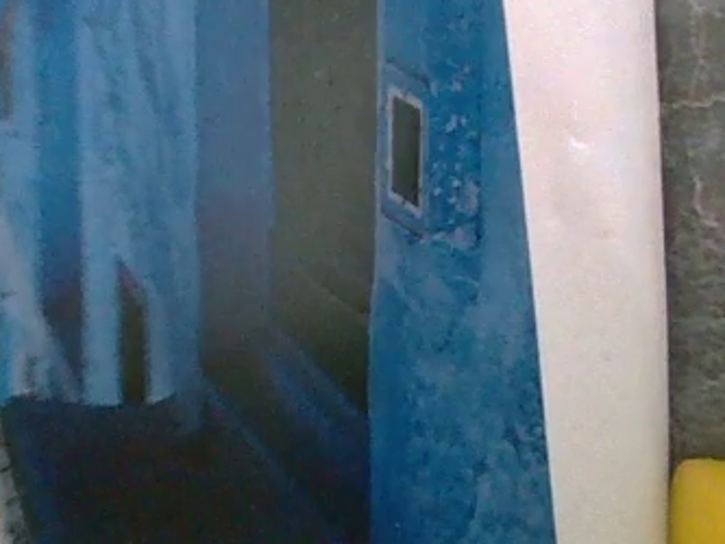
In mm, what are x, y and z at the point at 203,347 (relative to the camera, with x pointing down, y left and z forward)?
(10, 22, 119)

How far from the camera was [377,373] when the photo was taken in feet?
0.351

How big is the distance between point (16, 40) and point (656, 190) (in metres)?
0.094

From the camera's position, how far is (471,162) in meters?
0.096

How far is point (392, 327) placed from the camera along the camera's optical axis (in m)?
0.105

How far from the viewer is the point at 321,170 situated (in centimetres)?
10.6

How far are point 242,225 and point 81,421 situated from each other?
0.043 meters

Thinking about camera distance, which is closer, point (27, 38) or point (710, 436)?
point (710, 436)

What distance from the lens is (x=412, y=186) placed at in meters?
0.100

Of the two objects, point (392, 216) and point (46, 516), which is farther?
point (46, 516)

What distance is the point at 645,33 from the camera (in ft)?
0.294

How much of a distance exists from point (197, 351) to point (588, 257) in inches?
2.18

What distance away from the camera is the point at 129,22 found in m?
0.115

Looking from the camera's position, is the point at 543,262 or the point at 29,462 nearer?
the point at 543,262

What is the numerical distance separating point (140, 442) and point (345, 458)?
0.033 metres

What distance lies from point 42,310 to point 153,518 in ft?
0.116

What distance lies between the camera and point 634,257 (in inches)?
3.67

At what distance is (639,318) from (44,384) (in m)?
0.088

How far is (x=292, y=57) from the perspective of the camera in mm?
105

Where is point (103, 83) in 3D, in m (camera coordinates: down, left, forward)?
(-0.027, 0.037, 0.119)

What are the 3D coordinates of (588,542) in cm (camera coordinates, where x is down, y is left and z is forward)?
(3.0, -2.5, 10.0)
